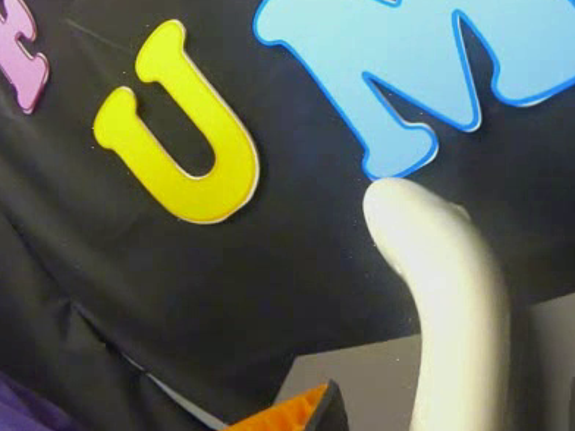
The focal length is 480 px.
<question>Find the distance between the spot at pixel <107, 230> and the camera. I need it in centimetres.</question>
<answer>Around 94.4 centimetres.</answer>
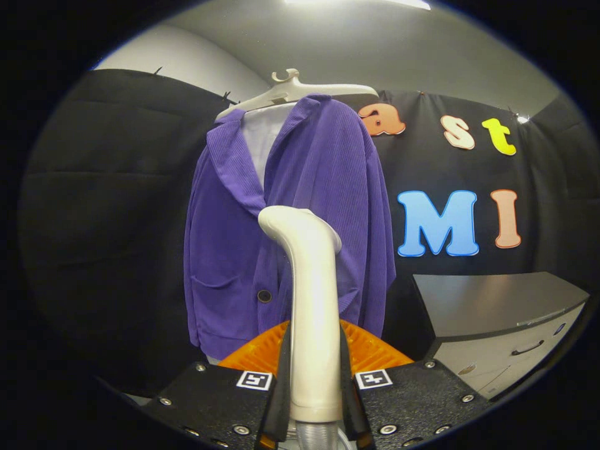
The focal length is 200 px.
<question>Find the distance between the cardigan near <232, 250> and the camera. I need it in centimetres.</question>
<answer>Around 31.6 centimetres.</answer>
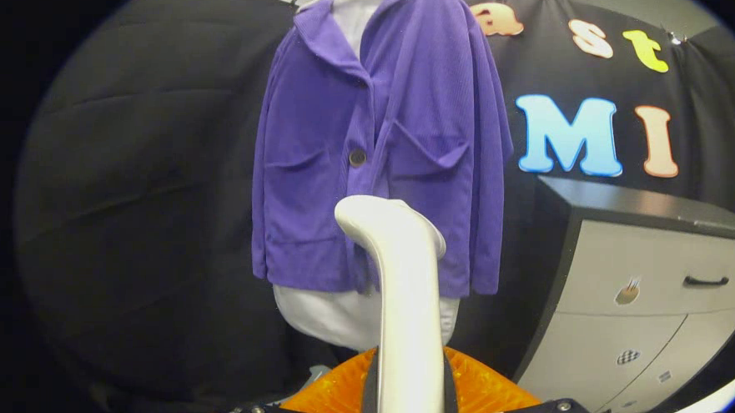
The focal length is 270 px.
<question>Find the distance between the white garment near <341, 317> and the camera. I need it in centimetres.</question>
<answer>Around 38.4 centimetres.</answer>
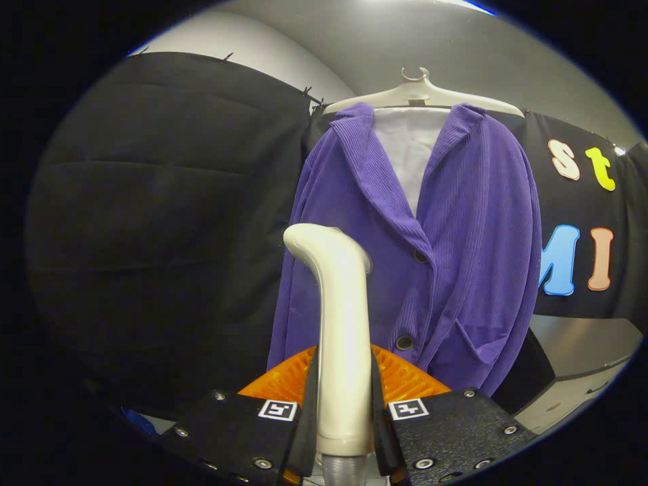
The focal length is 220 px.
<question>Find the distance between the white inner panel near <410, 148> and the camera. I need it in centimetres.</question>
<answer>Around 26.6 centimetres.</answer>
